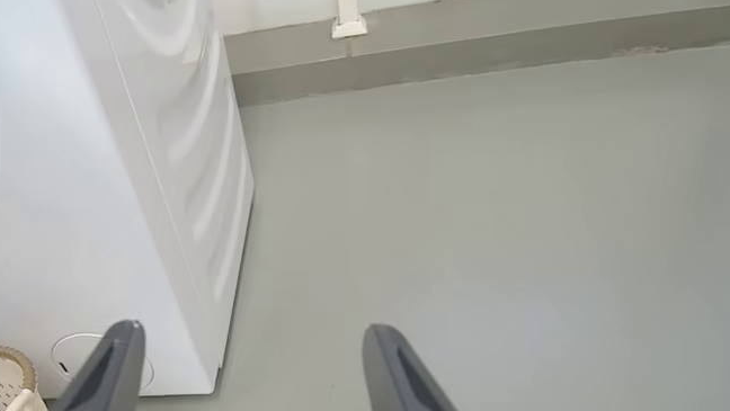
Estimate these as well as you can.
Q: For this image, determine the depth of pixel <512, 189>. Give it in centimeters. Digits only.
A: 80.2
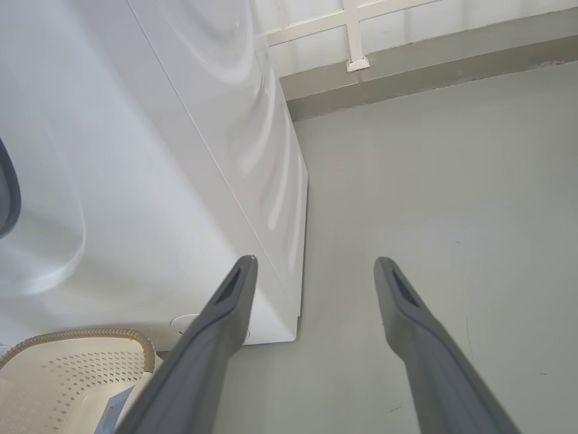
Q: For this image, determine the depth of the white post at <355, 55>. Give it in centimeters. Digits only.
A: 86.2
